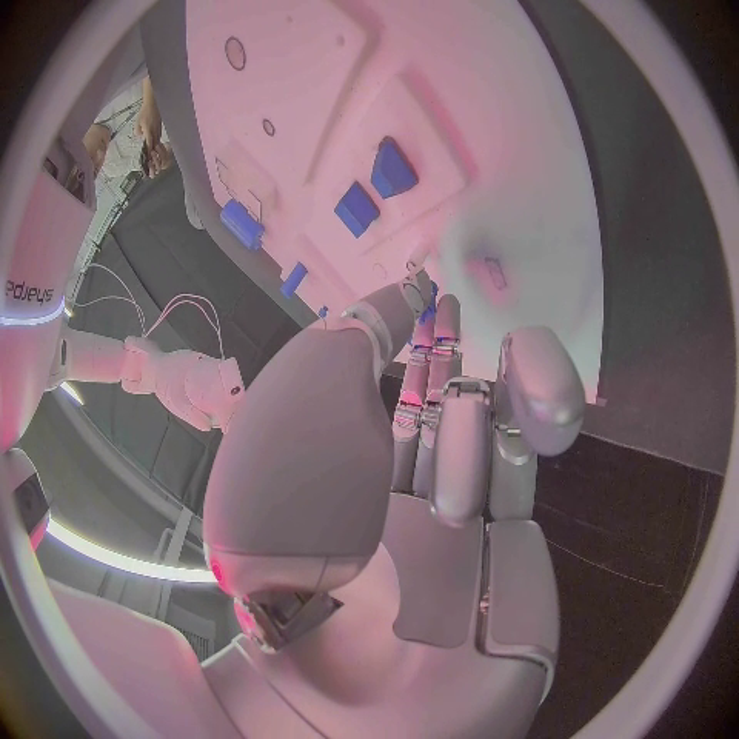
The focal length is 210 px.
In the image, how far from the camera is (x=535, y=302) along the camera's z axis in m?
0.105

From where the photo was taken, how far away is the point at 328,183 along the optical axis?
5.04 inches

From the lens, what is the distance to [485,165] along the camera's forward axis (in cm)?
7.0

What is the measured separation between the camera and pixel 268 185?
0.160 meters

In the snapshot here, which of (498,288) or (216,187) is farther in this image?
(216,187)

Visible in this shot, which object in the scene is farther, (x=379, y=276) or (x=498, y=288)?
(x=379, y=276)

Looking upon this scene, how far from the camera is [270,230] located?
0.816ft

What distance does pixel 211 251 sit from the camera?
3.388ft

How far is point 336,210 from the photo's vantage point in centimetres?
11.5

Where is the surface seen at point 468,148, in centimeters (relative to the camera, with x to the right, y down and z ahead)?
(4.3, -8.0, 6.8)

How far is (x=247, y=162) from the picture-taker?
0.465 feet

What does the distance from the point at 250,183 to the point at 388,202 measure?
0.498 ft

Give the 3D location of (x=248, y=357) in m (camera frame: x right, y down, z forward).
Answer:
(-0.776, -0.069, 1.165)

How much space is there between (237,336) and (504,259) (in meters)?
1.380

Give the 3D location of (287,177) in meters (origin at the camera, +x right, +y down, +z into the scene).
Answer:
(-0.076, -0.136, 0.144)

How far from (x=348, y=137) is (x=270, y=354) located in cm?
129.1

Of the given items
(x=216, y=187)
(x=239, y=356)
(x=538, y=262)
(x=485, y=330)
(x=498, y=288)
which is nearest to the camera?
(x=538, y=262)

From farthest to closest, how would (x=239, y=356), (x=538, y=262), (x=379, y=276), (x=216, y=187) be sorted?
(x=239, y=356), (x=216, y=187), (x=379, y=276), (x=538, y=262)

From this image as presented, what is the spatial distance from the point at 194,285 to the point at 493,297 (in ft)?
4.992

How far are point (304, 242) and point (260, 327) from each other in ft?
3.880

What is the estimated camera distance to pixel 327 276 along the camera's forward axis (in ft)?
0.761

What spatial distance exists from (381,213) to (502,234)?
0.075 meters

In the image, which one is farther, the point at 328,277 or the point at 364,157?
the point at 328,277
